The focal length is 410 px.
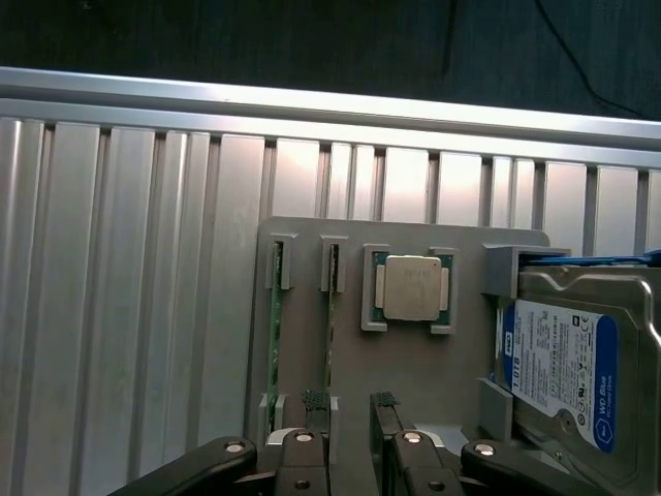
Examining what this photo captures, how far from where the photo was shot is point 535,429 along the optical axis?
0.23 metres

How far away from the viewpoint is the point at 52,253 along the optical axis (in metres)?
0.29

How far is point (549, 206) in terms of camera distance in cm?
29.9

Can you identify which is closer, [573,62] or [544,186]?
[544,186]

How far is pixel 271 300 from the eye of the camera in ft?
0.94

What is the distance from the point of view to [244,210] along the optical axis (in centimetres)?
29.2

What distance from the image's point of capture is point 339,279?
0.859 ft

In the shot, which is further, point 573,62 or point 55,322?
point 573,62

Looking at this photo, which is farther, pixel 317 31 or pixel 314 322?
pixel 317 31

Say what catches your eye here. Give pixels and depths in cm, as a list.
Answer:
- blue-labelled hard drive (563, 371): 20.4 cm
- square silver processor (410, 289): 27.2 cm

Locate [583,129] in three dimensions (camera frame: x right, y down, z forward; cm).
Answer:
(19.0, -9.2, 30.2)

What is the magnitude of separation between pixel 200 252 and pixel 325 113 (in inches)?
5.33

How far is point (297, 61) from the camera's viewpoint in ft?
3.77

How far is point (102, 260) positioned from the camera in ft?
0.94

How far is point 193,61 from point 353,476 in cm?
117.0

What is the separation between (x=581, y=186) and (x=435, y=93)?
96.6cm

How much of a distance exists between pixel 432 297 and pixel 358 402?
8.9cm

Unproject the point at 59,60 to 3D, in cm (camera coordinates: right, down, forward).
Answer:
(-75.0, -53.3, 111.5)
